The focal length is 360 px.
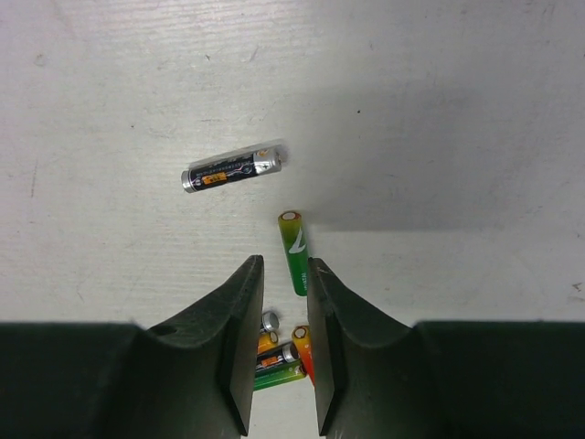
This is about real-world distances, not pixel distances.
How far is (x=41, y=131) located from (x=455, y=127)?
172mm

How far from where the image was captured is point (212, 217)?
16.8 centimetres

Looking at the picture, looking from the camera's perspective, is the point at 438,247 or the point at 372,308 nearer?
the point at 372,308

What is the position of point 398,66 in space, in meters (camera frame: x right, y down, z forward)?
(0.038, -0.054, 0.128)

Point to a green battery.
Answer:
(295, 251)

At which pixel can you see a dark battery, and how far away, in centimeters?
(234, 170), 14.5 centimeters

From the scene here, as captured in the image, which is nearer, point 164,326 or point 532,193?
point 164,326

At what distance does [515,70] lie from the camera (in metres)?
0.124

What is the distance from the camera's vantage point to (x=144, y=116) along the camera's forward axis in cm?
14.6

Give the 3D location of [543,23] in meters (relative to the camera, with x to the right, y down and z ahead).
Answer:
(0.083, -0.064, 0.117)

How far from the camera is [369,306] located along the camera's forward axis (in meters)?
0.091

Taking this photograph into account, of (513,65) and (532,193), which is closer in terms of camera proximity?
(513,65)

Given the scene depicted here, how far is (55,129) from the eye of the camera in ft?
0.502

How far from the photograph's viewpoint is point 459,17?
11.8 cm

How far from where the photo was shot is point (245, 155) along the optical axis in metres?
0.145

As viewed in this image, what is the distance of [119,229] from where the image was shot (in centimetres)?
17.7

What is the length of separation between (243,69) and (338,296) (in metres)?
0.090

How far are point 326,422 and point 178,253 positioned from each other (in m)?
0.127

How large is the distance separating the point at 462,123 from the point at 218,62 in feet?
0.310
